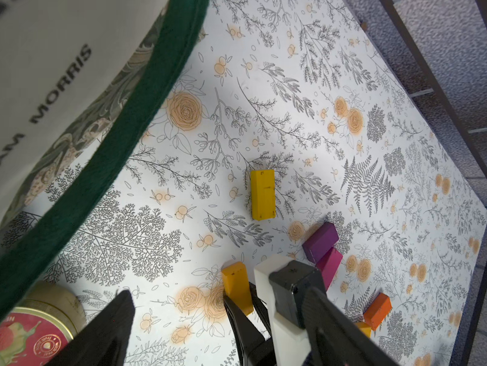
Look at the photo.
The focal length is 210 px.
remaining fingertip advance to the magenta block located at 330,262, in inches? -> 6.6 inches
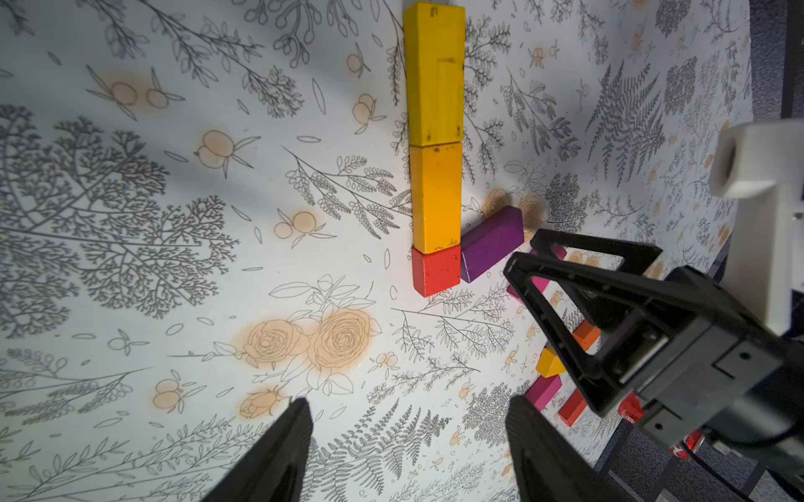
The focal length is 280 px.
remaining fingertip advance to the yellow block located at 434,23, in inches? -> 4.1 inches
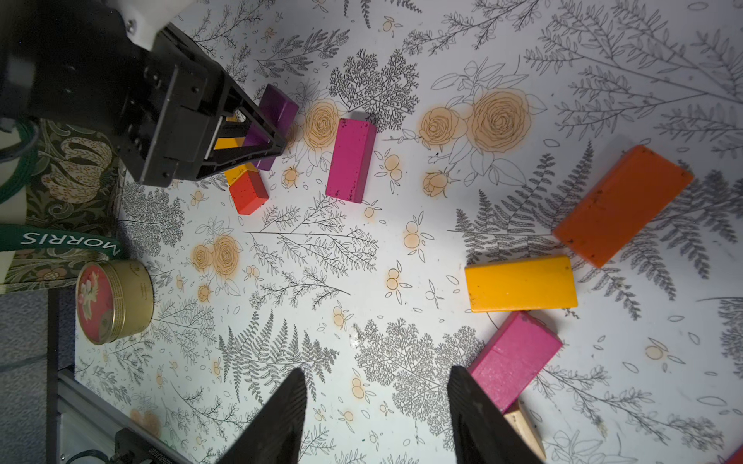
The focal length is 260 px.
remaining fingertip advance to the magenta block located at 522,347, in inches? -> 2.2 inches
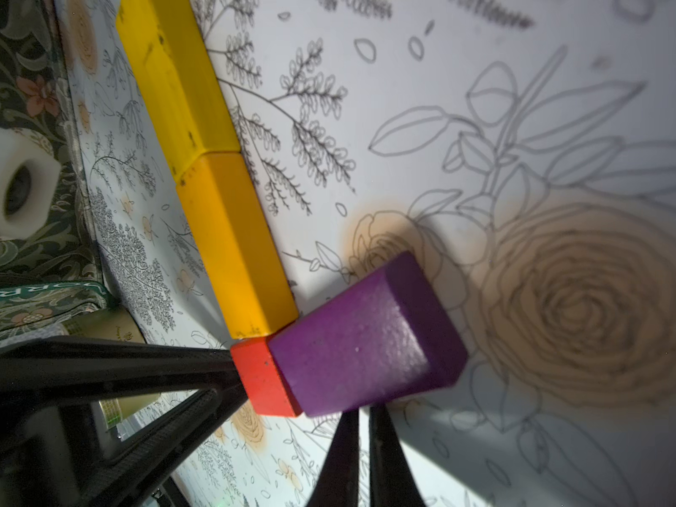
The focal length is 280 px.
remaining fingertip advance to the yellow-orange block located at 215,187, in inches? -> 1.2 inches
